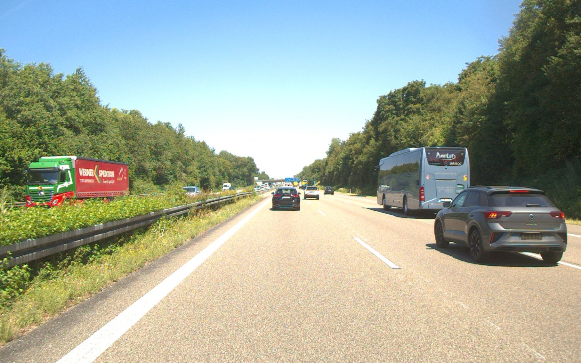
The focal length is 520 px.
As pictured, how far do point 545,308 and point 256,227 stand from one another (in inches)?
526

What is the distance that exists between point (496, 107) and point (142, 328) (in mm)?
41439

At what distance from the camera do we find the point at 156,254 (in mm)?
11028

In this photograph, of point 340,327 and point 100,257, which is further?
point 100,257

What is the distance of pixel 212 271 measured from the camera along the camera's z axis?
933cm

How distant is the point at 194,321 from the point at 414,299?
3026 mm

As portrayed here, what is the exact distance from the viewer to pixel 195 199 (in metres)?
24.5

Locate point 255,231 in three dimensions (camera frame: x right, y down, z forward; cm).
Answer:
(-117, 161, 1755)

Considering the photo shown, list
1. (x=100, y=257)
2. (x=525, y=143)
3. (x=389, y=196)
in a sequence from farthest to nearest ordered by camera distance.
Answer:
1. (x=525, y=143)
2. (x=389, y=196)
3. (x=100, y=257)

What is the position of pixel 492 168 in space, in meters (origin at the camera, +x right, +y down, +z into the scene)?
(16.97, -1.00, 43.25)

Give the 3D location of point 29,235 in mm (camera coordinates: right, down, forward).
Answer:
(-3463, 677, 6909)

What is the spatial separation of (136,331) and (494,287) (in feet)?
17.9

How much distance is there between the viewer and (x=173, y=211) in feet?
57.9

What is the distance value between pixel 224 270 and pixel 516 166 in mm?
35938

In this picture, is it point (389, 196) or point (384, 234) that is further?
point (389, 196)

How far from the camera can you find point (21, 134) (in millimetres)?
55392

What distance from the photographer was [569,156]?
37814 mm

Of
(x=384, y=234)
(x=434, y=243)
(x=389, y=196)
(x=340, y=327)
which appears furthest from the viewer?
(x=389, y=196)

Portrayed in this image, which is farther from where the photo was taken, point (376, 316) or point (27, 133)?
point (27, 133)

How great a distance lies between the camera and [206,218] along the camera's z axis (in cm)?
2214

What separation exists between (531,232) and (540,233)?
0.52 ft

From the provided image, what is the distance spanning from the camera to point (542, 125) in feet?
119

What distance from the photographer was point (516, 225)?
362 inches
